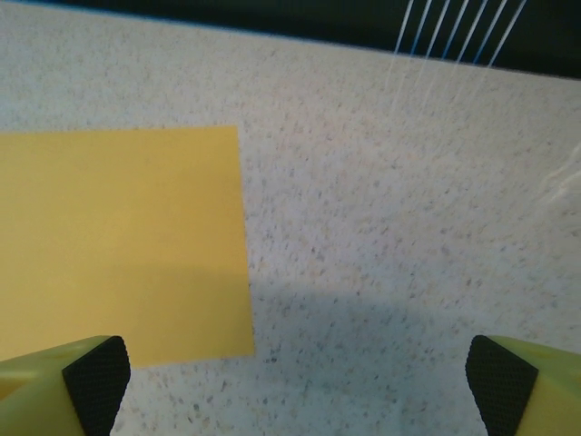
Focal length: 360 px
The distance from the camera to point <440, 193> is 26.7 cm.
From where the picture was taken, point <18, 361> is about 7.5 cm away.
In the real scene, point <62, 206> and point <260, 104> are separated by 17.7 cm, point to point.
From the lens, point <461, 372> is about 18.8 cm away.
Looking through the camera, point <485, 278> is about 22.5 cm away.
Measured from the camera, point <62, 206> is 23.6 cm away.
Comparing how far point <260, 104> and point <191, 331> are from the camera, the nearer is point <191, 331>.
